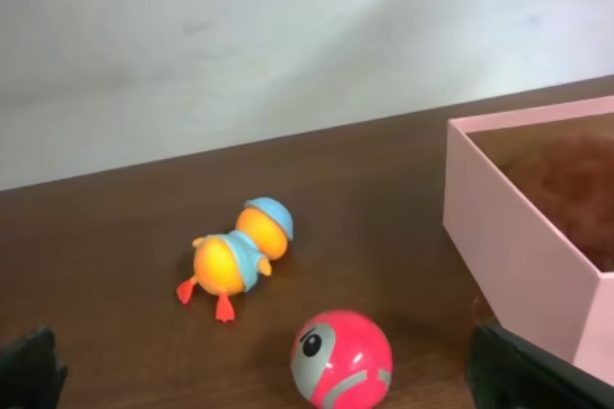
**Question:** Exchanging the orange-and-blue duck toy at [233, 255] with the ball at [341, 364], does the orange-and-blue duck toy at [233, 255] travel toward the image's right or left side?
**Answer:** right

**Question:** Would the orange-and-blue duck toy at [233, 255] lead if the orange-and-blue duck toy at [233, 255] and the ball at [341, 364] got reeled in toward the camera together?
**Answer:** no

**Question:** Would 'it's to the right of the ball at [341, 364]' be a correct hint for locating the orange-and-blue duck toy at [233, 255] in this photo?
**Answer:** no

